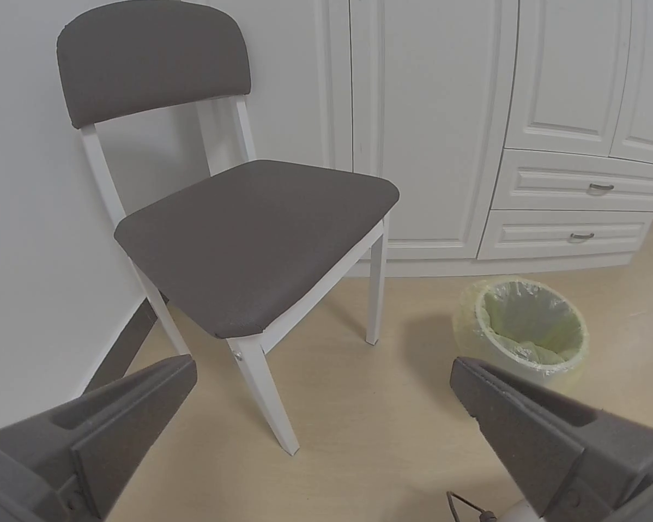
How much deeper does the spot at column 549, row 129 sit in the image than the spot at column 174, row 284? Around 28 centimetres deeper.
Give me the depth of the spot at column 579, row 278. The depth is 84 centimetres.
From the camera's point of view, which is nearer: the spot at column 246, row 460 or the spot at column 140, row 120? It looks like the spot at column 246, row 460 is nearer.
how about the spot at column 162, row 194, is it farther than 40 centimetres from the camera
Return a boolean. True
how far away is the spot at column 297, row 62 from the camera in this shot It's roughly 54 centimetres from the lens.
Can you measure the spot at column 297, row 62 to the spot at column 174, row 284? Approximately 54 centimetres.
